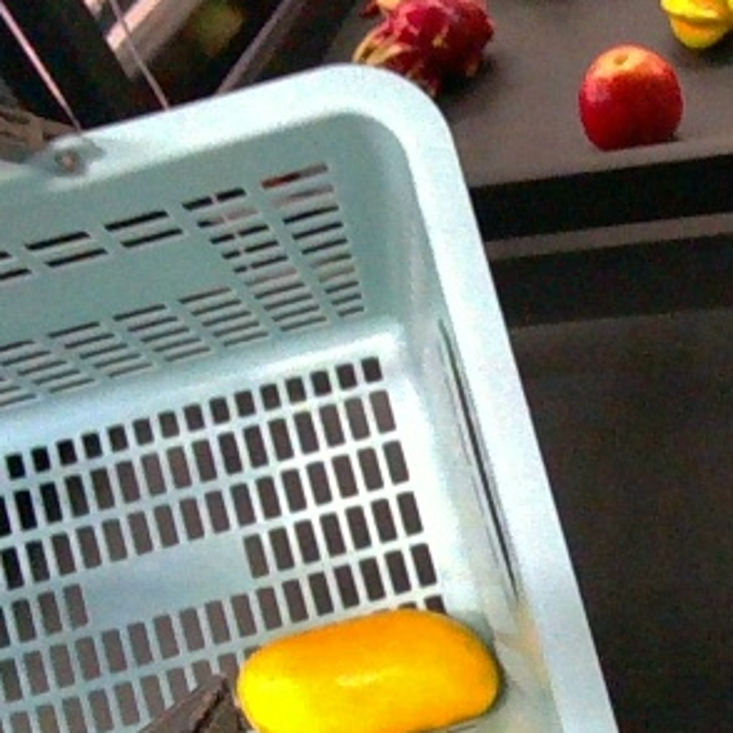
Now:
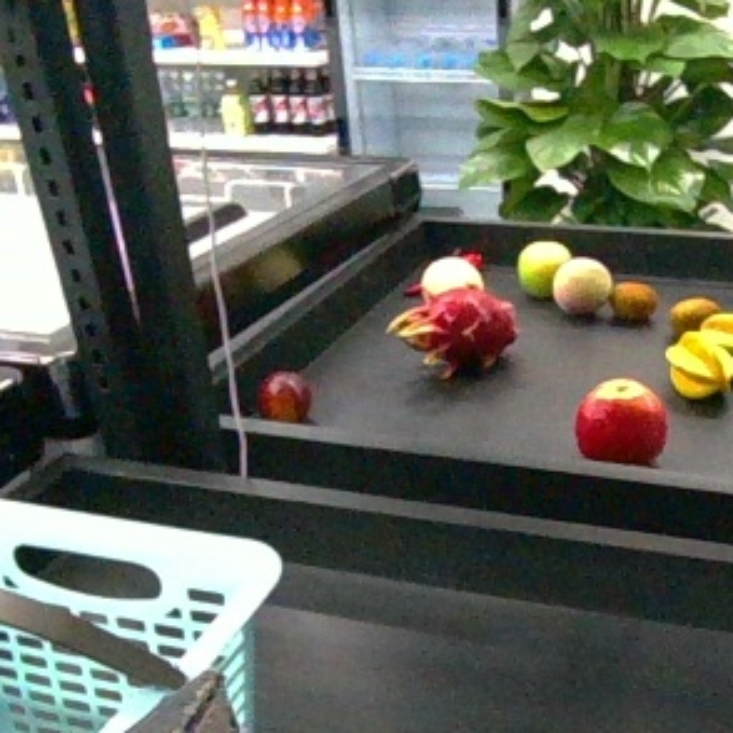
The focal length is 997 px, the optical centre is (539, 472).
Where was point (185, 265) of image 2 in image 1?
[109, 57]
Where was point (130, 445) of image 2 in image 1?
hidden
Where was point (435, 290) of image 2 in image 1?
[391, 2]
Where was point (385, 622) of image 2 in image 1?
hidden
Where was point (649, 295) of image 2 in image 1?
out of view
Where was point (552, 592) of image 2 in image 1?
[596, 307]
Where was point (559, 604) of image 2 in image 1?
[607, 317]
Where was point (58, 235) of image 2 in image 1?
out of view
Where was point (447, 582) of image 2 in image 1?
hidden
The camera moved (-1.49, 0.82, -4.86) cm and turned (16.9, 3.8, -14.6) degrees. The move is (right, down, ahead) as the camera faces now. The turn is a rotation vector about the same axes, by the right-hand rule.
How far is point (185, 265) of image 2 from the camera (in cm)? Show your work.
Match in image 1: (109, 57)
Lens distortion: small
With the camera's turn undone = (109, 57) rotated by (-16.9, -3.8, 14.6) degrees = (147, 269)
Shift in x = 147 - 185 = -38 px
Pixels from centre = 147 - 539 = -392 px
Depth = (focal length · move right - pixels from centre · move ahead) / shift = (997 · (-1.49) - (-392) · (-4.86)) / (-38) = (-1485.53 - 1905.12) / (-38) = -3390.65 / (-38) = 89.2 cm
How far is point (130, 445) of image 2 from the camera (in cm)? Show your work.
Match in image 1: hidden, so can't triangulate
Estimated depth ≈ 92.3 cm
